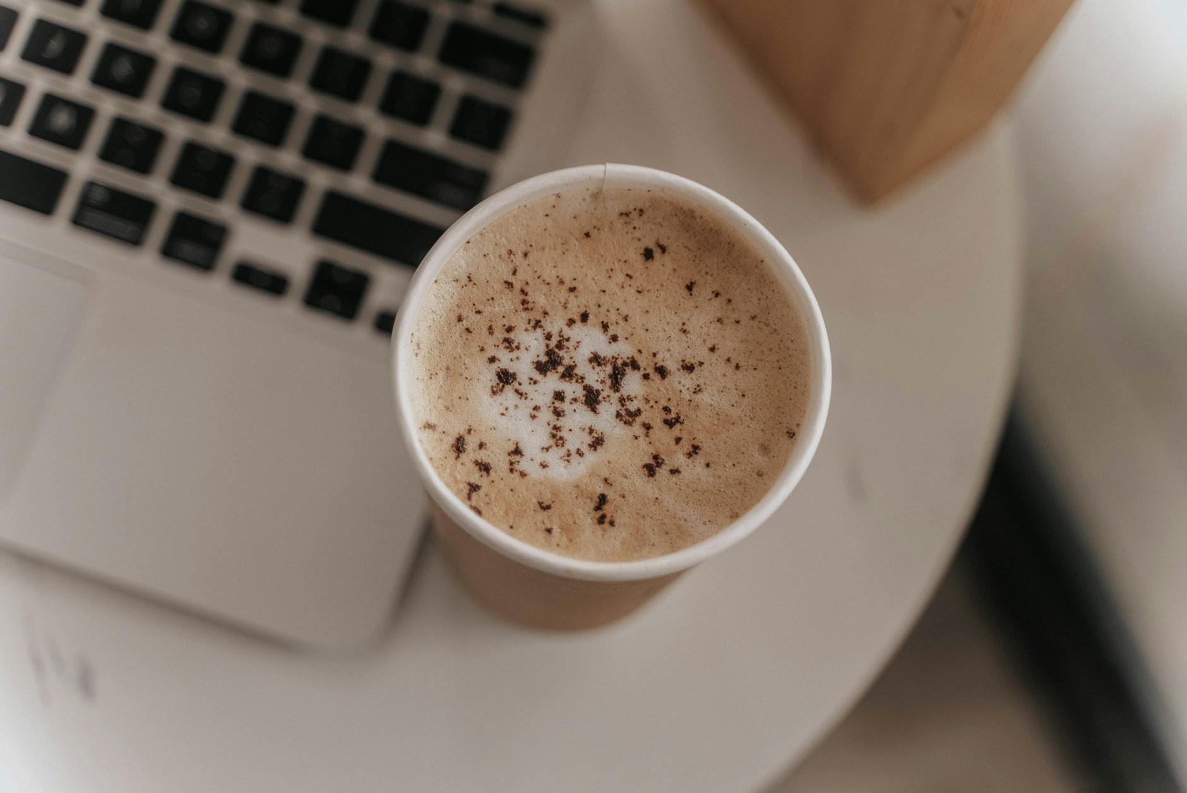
**Question:** What's the z-distance of the white paper cup located at x=548, y=571 from the camera? A rough figure will do.
**Answer:** 24 cm from the camera.

**Question:** Which is more close to camera, the spot at x=631, y=80 or the coffee drink located at x=609, y=373?
**Answer:** The coffee drink located at x=609, y=373, I think.

**Question:** How far into the scene is the black keyboard key located at x=374, y=228, counting from the camera? A rough figure will do.
**Answer:** It's 33 cm away.

**Question:** How far off is the spot at x=107, y=84 from whoever took this picture? A rough figure will do.
**Answer:** I'd say 33 cm.

**Question:** The spot at x=675, y=650 is further than the spot at x=731, y=249 by how much? A rough figure will do.
**Answer:** The spot at x=675, y=650 sits 7 cm further back.

